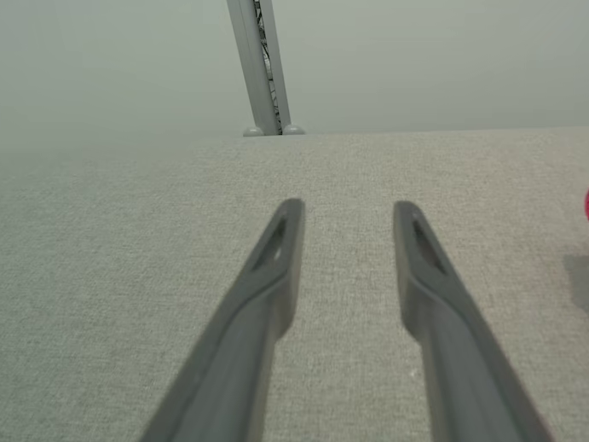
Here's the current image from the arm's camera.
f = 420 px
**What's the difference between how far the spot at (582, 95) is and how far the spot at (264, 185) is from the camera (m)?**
0.23m

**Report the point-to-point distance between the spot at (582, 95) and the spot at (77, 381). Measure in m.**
0.70m

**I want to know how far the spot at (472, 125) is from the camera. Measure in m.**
0.64m

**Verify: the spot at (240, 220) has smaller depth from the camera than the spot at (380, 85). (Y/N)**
Y

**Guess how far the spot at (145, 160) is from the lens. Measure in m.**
0.42m

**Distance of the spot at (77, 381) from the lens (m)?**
0.22m

